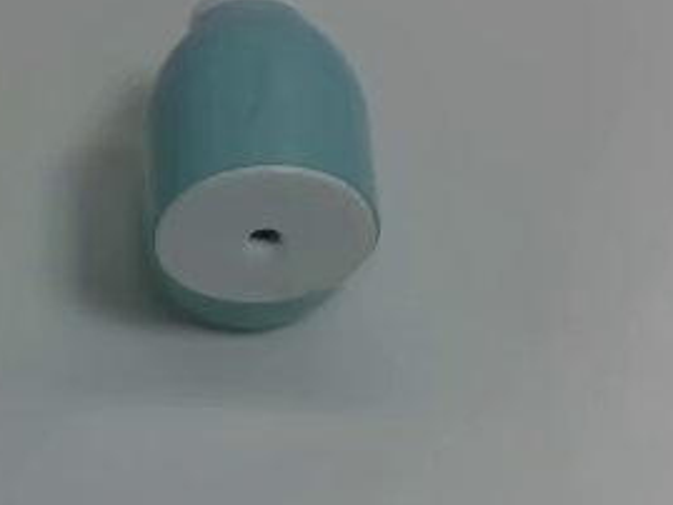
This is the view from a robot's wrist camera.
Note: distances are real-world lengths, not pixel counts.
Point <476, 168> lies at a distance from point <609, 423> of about 4.0 inches.
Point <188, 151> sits 15.3 inches from the camera.
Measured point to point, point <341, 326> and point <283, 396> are 1.2 inches apart.
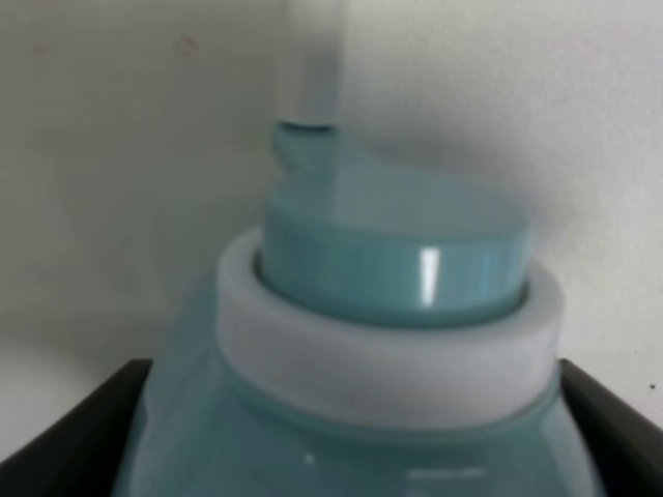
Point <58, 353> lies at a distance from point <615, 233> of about 4.5 inches.
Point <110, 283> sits 4.9 inches from the camera.
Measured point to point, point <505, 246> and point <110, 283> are 3.1 inches apart.
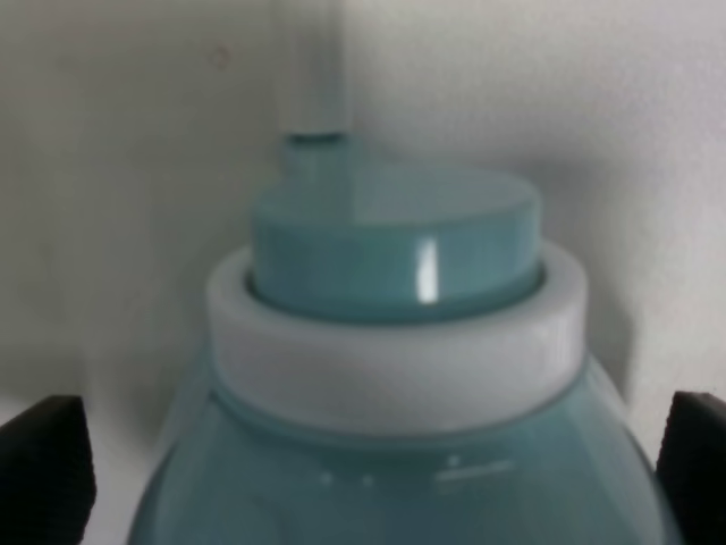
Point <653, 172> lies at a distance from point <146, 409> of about 4.0 inches.
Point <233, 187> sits 4.7 inches from the camera.
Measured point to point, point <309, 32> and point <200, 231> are 1.5 inches apart.
